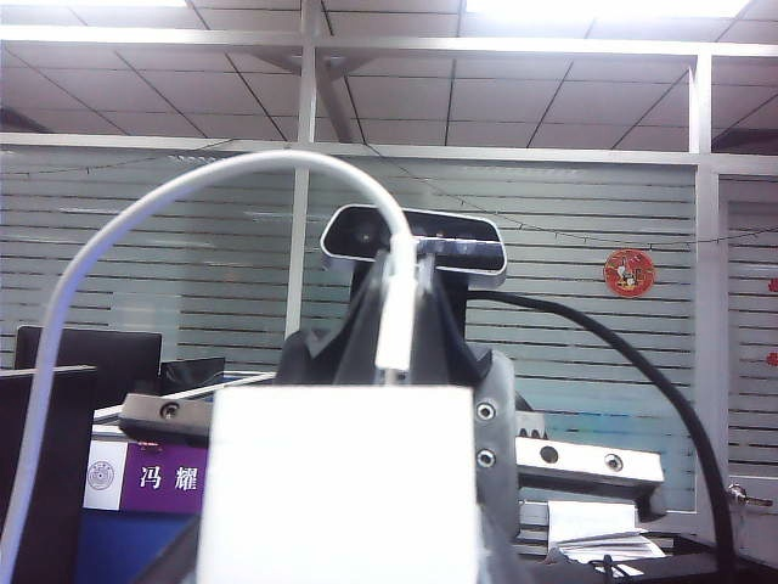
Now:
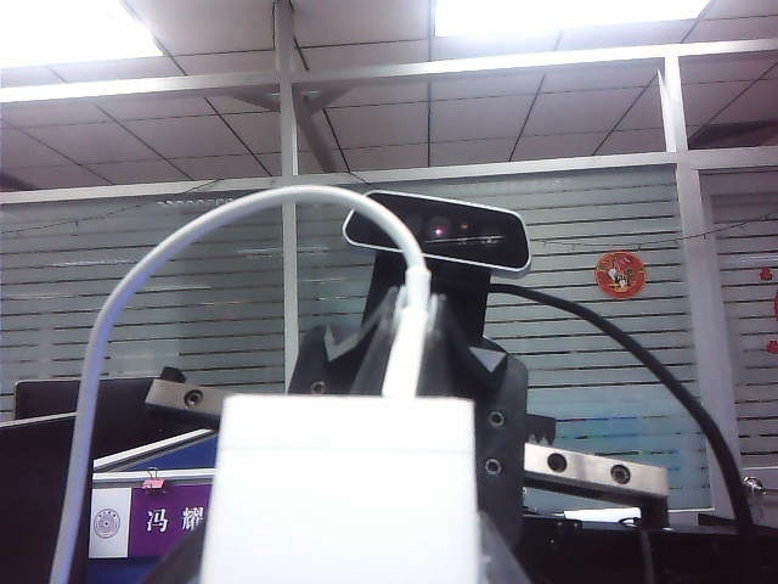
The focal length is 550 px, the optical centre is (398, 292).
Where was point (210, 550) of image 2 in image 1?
on the gripper
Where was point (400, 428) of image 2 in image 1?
moved
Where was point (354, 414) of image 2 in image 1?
moved
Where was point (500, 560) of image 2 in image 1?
on the gripper
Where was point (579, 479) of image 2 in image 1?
moved
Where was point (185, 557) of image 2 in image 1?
on the gripper
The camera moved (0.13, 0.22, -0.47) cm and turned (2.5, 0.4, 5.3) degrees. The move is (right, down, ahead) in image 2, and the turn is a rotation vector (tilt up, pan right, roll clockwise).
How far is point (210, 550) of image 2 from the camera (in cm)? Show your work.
In image 1: it moves with the camera, so can't triangulate
Estimated depth: about 8.0 cm
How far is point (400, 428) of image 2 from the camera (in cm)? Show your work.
In image 1: it moved, so can't triangulate
Estimated depth: about 8.8 cm
